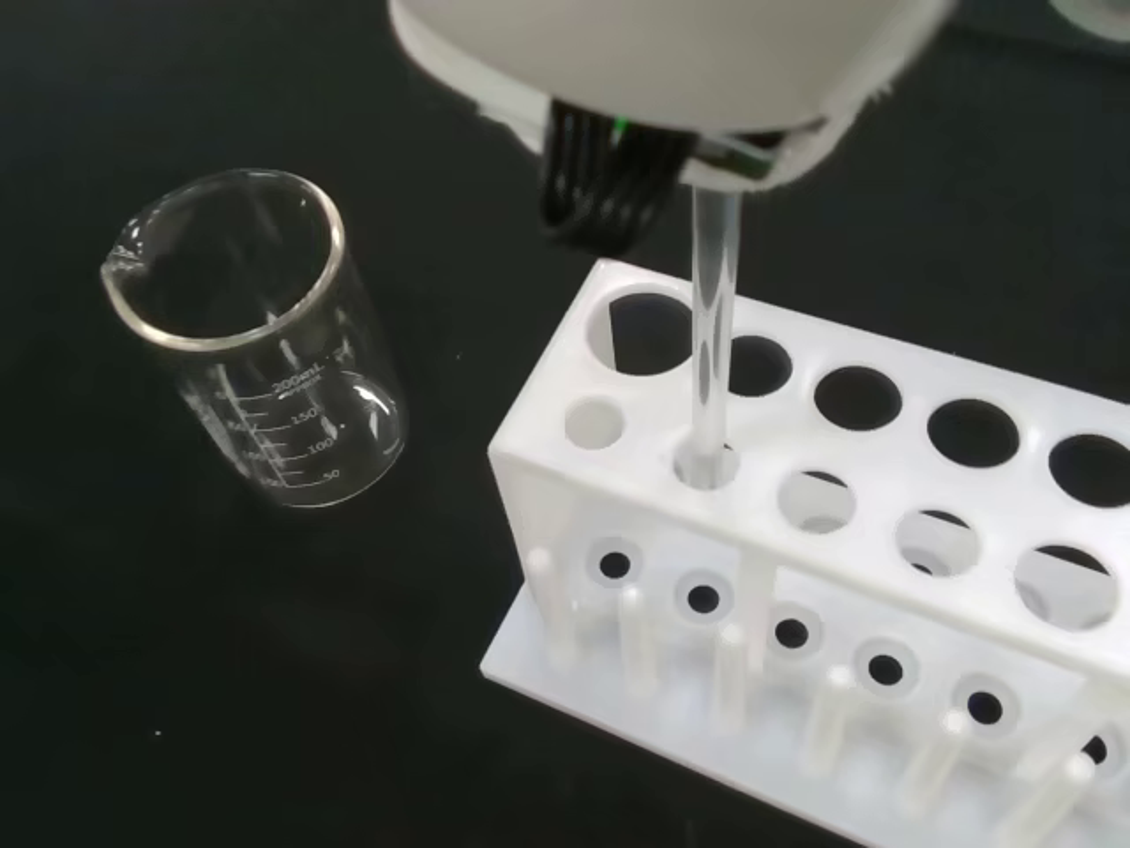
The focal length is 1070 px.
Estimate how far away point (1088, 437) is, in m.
0.270
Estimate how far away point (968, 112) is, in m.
0.458
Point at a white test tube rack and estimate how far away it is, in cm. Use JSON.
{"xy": [848, 585], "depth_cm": 25.5}
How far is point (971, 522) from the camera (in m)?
0.256
